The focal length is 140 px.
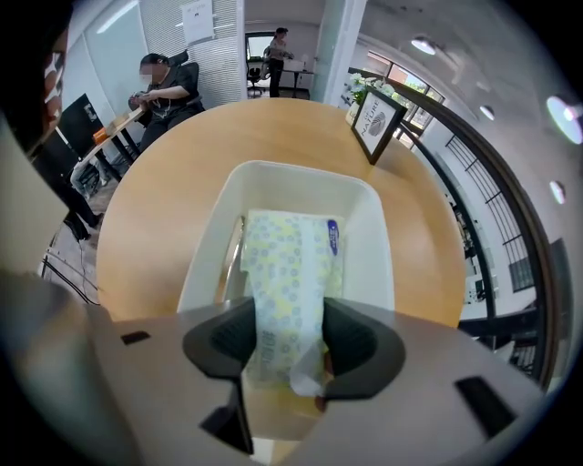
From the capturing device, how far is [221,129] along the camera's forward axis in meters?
0.299

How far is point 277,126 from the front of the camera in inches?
12.37

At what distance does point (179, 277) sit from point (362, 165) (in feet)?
1.272

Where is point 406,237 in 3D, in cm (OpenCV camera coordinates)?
(20.3, 1.1, 20.2)

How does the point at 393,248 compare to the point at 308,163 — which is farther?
the point at 308,163

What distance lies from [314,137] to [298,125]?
0.258 feet

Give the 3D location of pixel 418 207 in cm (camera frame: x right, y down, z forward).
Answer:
(27.9, -5.1, 23.8)

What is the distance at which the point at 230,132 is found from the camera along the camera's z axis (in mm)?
292

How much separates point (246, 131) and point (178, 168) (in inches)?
7.42

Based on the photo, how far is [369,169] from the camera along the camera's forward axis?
26.7 cm

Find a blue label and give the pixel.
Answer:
[332, 236]

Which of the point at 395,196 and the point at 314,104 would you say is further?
the point at 314,104

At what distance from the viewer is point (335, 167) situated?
255 mm

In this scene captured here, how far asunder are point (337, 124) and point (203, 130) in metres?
0.401

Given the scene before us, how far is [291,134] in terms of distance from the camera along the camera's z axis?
0.983 ft

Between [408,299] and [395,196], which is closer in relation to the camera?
[408,299]

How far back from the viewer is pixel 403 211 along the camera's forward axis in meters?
0.226

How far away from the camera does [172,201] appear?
192mm
